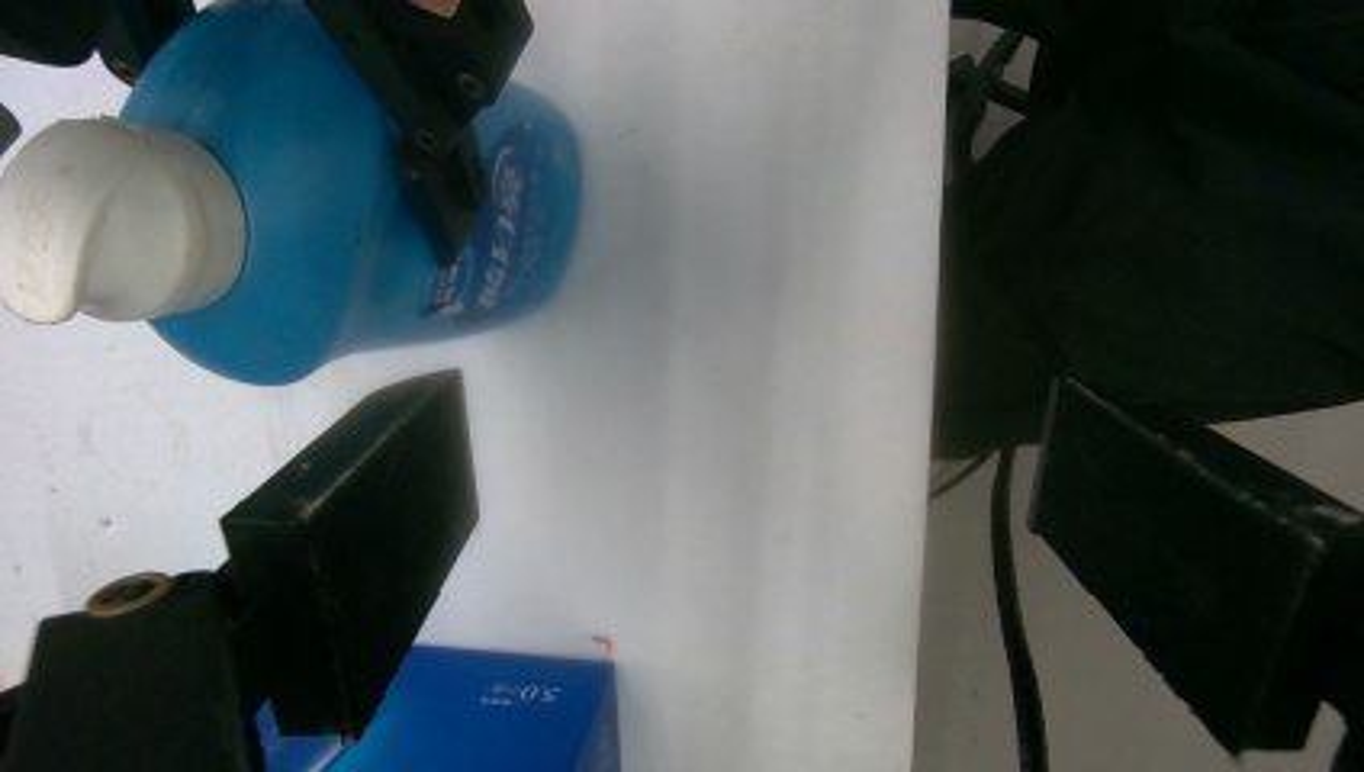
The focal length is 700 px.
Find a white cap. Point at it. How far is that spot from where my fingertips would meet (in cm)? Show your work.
Where the fingertips would meet: pixel (741, 432), depth ≈ 11.4 cm
White cap: pixel (110, 220), depth ≈ 10.6 cm
Ahead = object depth - fingertip depth = 10.6 - 11.4 = -0.8 cm
Right of the fingertips ≈ -9.7 cm
Down from the fingertips ≈ -3.3 cm
Total distance = sqrt(ahead^2 + right^2 + down^2) = sqrt((-0.8)^2 + (-9.7)^2 + (-3.3)^2) = 10.3 cm
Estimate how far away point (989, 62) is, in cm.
72.3
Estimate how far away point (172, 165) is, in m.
0.113
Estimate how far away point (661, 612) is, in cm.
32.9
